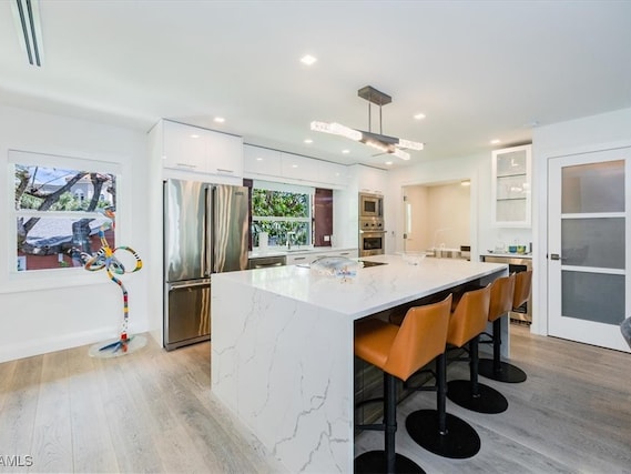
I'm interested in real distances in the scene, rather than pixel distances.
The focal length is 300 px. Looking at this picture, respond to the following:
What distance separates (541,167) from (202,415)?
4.42m

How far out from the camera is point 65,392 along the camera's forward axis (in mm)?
2394

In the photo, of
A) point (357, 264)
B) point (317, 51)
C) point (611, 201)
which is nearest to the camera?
point (317, 51)

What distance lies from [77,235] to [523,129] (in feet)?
17.9

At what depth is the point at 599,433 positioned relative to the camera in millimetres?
1972

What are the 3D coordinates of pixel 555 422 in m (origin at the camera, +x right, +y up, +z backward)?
(1.61, -1.25, -2.07)

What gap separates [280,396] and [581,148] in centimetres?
411

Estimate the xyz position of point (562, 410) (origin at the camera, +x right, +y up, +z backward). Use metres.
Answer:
(1.77, -1.24, -2.21)

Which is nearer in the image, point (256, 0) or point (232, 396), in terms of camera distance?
point (256, 0)

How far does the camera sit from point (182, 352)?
321 centimetres

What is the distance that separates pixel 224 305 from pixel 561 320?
388cm

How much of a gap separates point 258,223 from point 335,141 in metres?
1.71

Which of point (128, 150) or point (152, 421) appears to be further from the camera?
point (128, 150)

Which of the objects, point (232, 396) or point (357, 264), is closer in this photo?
point (232, 396)

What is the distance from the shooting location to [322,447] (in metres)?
1.50

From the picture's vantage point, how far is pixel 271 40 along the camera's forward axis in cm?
193

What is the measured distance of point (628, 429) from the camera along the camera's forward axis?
2016 millimetres

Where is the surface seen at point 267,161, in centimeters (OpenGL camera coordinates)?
(-70, 110, -441)

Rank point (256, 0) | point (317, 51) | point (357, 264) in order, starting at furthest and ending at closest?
point (357, 264), point (317, 51), point (256, 0)

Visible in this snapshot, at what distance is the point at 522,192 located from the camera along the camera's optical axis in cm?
424

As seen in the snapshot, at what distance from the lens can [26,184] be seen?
3.13 meters

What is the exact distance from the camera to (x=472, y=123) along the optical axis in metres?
3.50

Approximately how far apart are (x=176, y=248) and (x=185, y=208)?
0.45m
